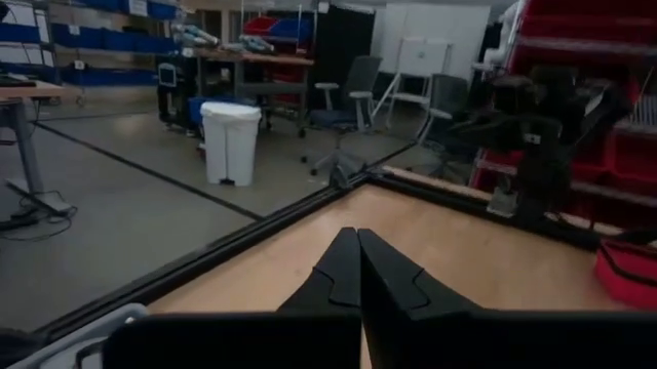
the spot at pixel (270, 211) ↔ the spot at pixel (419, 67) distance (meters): 3.43
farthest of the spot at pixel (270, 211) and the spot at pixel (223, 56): spot at pixel (223, 56)
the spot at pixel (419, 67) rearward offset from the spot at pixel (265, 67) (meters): 0.80
